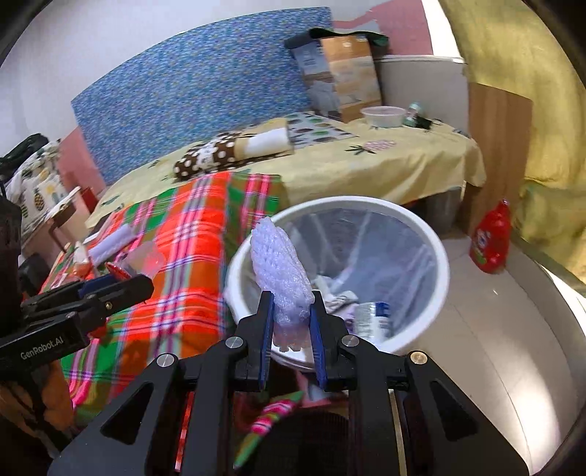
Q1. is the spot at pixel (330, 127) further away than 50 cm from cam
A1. yes

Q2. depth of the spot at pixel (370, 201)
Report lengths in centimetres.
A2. Its depth is about 30.0 cm.

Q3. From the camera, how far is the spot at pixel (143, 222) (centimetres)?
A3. 41.9 cm from the camera.

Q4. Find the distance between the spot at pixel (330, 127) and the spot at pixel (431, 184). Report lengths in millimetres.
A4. It's about 593 mm.

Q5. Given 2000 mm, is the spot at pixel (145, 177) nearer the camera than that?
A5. yes

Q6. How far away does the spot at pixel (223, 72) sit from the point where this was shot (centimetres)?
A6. Roughly 108.6 cm from the viewpoint.

